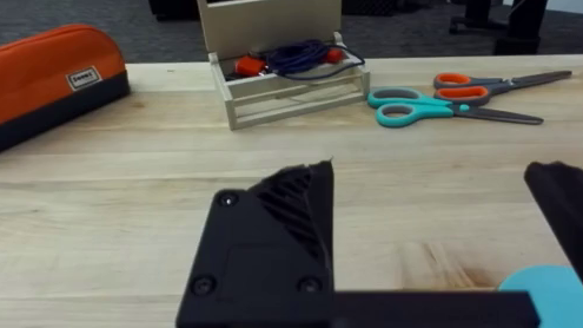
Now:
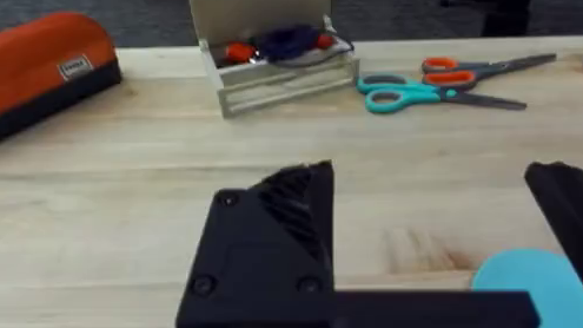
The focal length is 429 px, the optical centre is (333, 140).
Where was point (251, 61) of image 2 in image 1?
[260, 75]
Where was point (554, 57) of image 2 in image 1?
[569, 74]
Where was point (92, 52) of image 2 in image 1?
[101, 64]
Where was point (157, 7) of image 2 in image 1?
[170, 33]
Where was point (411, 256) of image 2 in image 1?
[426, 272]
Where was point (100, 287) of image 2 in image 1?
[95, 299]
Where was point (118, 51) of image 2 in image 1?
[128, 65]
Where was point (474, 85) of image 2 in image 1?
[487, 100]
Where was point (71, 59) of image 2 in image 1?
[80, 70]
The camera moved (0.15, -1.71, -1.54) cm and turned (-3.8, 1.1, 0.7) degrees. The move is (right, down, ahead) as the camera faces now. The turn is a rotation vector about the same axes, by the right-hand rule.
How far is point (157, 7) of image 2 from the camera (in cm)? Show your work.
Match in image 1: (170, 33)
Lens distortion: small
Without the rotation = (170, 33) rotated by (3.8, -1.1, -0.7) degrees = (156, 3)
Parallax in y = 3 − 7 = -4 px, too small to triangulate
Estimated depth ≈ 290.2 cm
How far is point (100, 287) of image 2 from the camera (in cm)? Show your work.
Match in image 1: (95, 299)
Lens distortion: small
Without the rotation = (95, 299) rotated by (3.8, -1.1, -0.7) degrees = (91, 272)
Parallax in y = 272 − 287 = -15 px
Pixels from centre = 272 − 140 = 132 px
Depth = (focal length × move down − pixels from centre × move ahead) / parallax = (429 × (-1.71) − 132 × (-1.54)) / (-15) = (-733.59 − (-203.28)) / (-15) = -530.31 / (-15) = 35.4 cm
